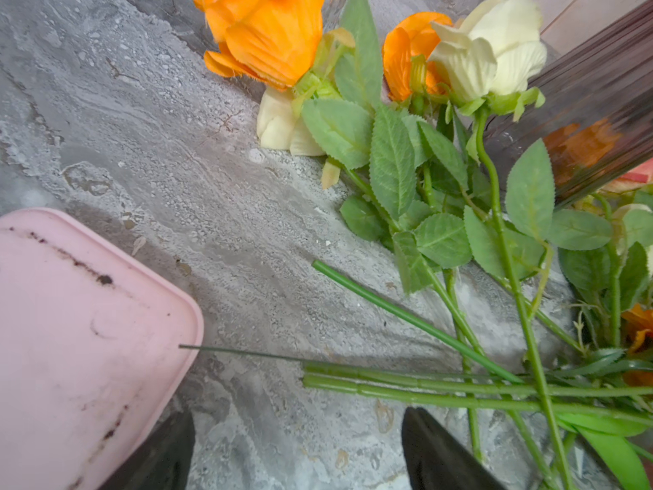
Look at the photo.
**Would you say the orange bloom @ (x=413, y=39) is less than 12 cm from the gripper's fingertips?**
No.

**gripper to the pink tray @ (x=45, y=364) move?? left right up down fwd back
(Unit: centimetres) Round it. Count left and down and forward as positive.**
+9, -1, +1

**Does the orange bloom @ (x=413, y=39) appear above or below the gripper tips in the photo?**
Above.

